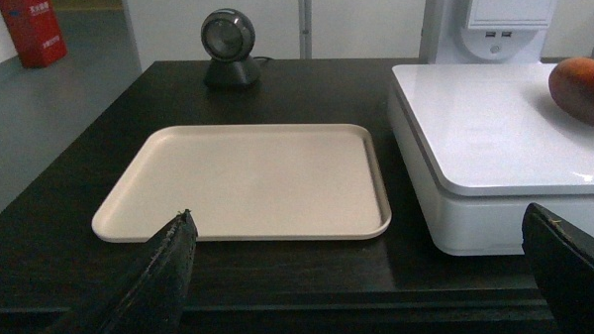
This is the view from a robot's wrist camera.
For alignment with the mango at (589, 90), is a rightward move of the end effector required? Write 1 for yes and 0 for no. 1
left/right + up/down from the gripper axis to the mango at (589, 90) right: 24.8 centimeters and down: 8.2 centimeters
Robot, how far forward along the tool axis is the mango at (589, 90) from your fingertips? 27.4 centimeters
